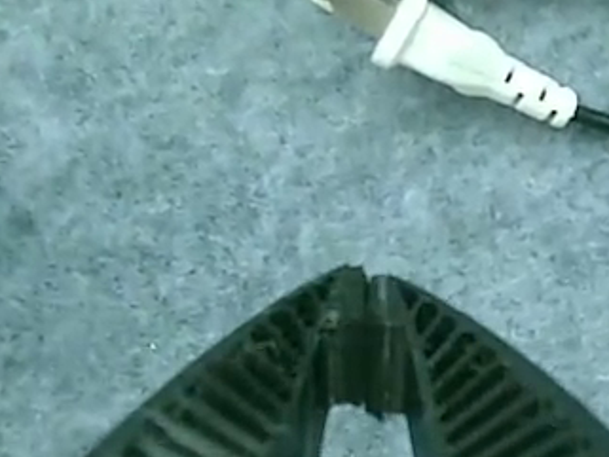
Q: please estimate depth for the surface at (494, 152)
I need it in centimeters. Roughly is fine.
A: 16 centimeters
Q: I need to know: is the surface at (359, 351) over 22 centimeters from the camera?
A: no
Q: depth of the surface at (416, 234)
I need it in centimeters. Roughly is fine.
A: 17 centimeters
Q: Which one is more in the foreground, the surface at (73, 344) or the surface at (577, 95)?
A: the surface at (577, 95)
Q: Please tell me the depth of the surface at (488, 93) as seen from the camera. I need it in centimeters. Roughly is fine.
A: 15 centimeters
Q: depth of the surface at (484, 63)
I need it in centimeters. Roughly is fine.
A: 15 centimeters
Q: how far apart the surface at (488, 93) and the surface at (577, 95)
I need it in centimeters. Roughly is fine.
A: 2 centimeters
